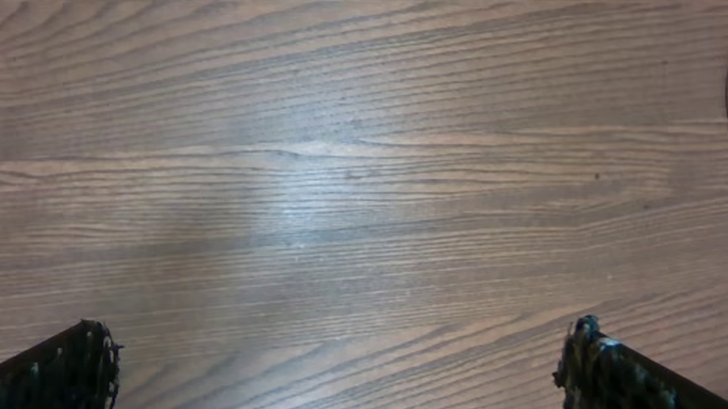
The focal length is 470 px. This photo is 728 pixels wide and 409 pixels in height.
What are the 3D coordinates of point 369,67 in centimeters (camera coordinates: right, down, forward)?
(0.4, -11.7, 40.0)

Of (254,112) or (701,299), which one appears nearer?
(254,112)

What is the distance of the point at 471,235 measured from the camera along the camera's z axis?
418 millimetres

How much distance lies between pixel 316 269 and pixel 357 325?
2.24 inches

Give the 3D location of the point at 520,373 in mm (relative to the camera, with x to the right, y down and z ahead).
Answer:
(137, 147, 426)

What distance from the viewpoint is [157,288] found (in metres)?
0.356

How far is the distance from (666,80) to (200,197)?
454mm

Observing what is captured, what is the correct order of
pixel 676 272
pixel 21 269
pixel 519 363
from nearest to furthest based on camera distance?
pixel 21 269
pixel 519 363
pixel 676 272

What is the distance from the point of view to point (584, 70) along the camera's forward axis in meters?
0.449

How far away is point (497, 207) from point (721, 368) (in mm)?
281

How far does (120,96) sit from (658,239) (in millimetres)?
497

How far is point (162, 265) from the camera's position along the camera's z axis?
1.173 feet

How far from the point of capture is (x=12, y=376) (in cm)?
6.9

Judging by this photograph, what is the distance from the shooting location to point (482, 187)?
42.2 centimetres

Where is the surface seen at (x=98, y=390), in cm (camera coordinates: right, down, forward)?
(-5.2, 3.6, 9.1)

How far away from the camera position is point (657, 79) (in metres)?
0.468

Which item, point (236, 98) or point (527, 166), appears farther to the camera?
point (527, 166)

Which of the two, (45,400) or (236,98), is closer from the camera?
(45,400)

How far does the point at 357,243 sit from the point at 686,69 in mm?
378

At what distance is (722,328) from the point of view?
0.478 m

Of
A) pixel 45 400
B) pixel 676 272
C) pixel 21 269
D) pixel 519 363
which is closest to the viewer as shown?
pixel 45 400

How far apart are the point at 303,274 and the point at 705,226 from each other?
1.302ft

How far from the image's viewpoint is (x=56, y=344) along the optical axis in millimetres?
80
